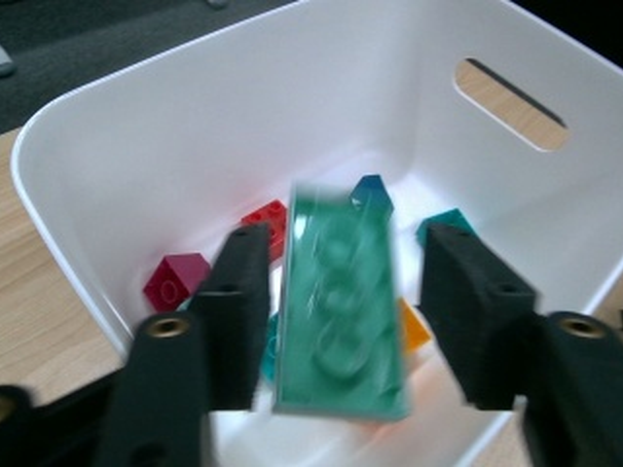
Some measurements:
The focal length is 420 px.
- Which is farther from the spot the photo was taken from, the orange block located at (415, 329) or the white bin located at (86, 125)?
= orange block
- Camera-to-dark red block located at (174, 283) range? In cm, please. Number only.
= 24.3
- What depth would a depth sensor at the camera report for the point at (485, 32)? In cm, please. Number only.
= 25.0
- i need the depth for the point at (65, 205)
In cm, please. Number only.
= 17.2
